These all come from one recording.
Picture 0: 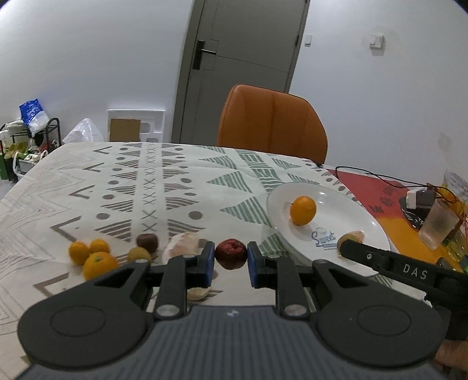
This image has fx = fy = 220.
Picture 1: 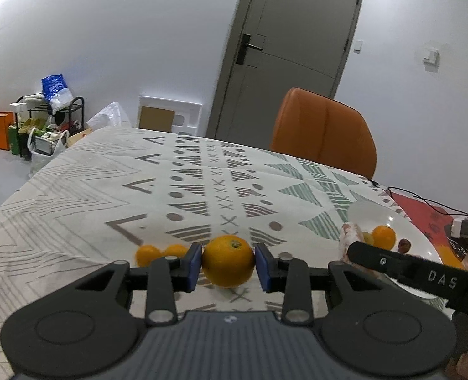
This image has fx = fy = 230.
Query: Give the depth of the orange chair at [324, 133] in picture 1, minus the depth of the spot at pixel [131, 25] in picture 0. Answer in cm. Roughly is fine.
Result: -27 centimeters
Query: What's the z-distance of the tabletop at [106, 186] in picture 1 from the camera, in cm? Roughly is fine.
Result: About 27 centimeters
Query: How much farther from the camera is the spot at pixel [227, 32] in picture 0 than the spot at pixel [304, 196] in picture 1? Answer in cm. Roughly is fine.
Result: 90 centimeters
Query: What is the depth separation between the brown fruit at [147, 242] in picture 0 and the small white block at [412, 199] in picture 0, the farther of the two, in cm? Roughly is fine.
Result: About 27 centimeters
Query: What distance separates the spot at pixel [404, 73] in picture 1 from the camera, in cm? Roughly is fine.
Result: About 90 centimeters
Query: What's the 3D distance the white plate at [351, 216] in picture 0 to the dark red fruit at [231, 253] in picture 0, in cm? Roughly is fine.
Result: About 29 centimeters
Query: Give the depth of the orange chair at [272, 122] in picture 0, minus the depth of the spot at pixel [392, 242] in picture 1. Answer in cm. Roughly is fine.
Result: 52 centimeters
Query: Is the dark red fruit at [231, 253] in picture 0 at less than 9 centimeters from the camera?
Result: Nope
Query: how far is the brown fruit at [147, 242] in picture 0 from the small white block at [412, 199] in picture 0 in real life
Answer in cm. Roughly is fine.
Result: About 68 centimeters
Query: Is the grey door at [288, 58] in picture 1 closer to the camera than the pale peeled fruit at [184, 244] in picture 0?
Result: Nope
